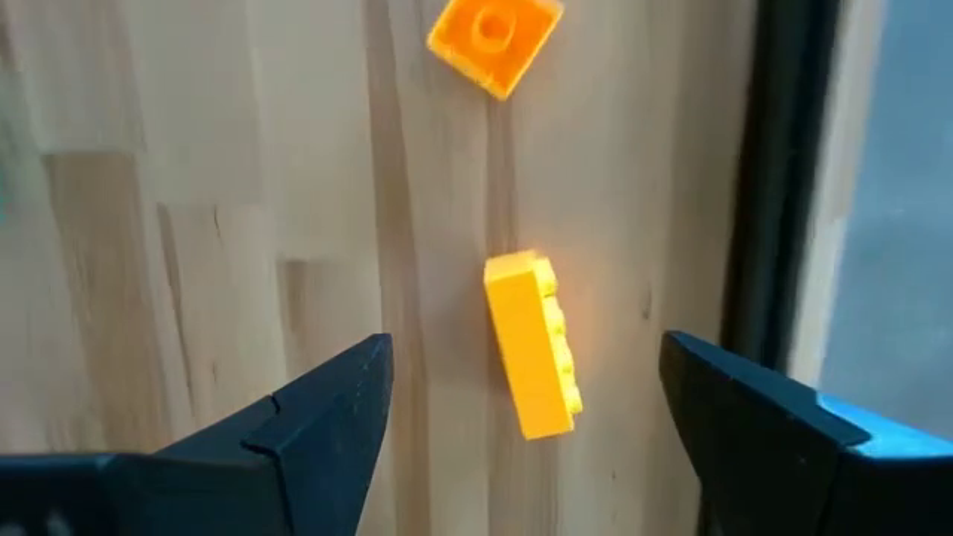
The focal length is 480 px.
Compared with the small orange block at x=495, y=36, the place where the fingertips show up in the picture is lower.
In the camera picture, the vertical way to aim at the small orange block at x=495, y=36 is up.
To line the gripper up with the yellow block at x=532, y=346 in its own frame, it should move 0.6 centimeters right and 2.8 centimeters down.
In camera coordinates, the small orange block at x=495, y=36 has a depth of 15.4 centimeters.
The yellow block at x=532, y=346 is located 6.0 centimeters from the end effector's fingertips.
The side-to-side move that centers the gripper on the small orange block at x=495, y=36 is 0.7 centimeters left.
